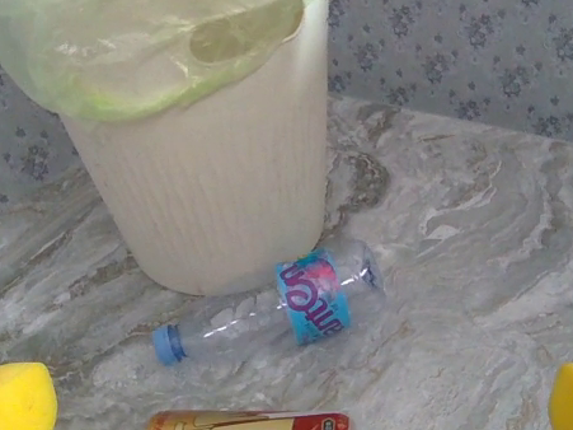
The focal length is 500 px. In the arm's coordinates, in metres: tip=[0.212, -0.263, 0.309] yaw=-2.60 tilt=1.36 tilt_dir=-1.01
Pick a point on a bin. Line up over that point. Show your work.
Bin: pixel (183, 79)
Spot straight below the gripper: below the picture
Error right in the picture ~ -0.080 m
Error up in the picture ~ 0.251 m
Picture right, in the arm's axes = (cos(yaw), sin(yaw)) = (cos(-2.60), sin(-2.60)) = (-0.857, -0.516)
Picture up, in the arm's axes = (-sin(yaw), cos(yaw)) = (0.516, -0.857)
Move = error right * picture right + error up * picture up = -0.080 * (-0.857, -0.516) + 0.251 * (0.516, -0.857) = (0.198, -0.174) m
Target = tip + move = (0.212, -0.263) + (0.198, -0.174) = (0.410, -0.437) m
Distance to move = sqrt(0.198**2 + (-0.174)**2) = 0.264 m
Lined up to begin with (within 0.02 m)? 0.264 >= 0.02, so no
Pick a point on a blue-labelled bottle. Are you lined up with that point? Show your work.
Blue-labelled bottle: pixel (322, 293)
Spot straight below the gripper: below the picture
Error right in the picture ~ -0.004 m
Error up in the picture ~ 0.219 m
Picture right, in the arm's axes = (cos(yaw), sin(yaw)) = (cos(-2.60), sin(-2.60)) = (-0.857, -0.516)
Picture up, in the arm's axes = (-sin(yaw), cos(yaw)) = (0.516, -0.857)
Move = error right * picture right + error up * picture up = -0.004 * (-0.857, -0.516) + 0.219 * (0.516, -0.857) = (0.116, -0.186) m
Target = tip + move = (0.212, -0.263) + (0.116, -0.186) = (0.328, -0.449) m
Distance to move = sqrt(0.116**2 + (-0.186)**2) = 0.219 m
Lined up (within 0.02 m)? 0.219 >= 0.02, so no
